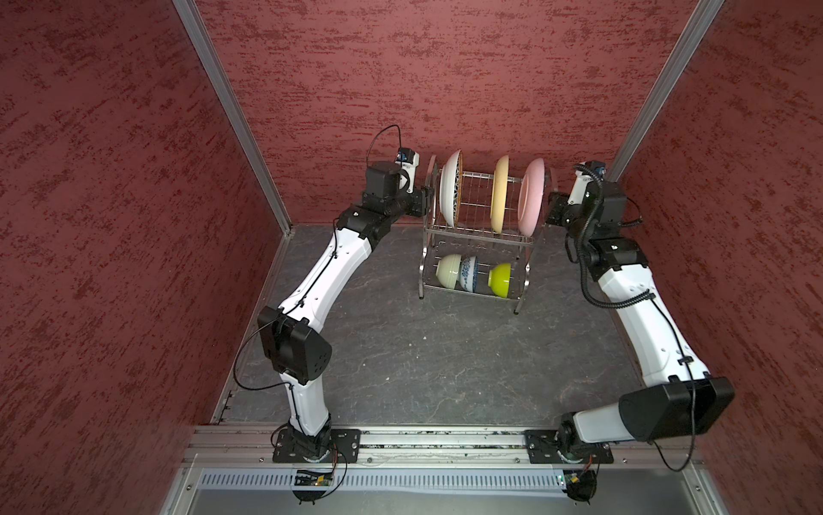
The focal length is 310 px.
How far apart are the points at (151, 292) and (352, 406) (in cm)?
52.5
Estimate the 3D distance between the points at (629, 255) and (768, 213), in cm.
35.4
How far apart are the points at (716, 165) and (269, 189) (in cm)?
127.8
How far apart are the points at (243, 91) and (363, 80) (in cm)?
34.7
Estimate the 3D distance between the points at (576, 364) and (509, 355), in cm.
19.1
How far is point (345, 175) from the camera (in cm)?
107.9
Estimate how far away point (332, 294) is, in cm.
51.7
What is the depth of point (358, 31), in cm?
75.1
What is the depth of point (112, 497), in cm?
57.2
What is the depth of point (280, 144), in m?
0.995
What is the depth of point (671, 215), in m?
0.836
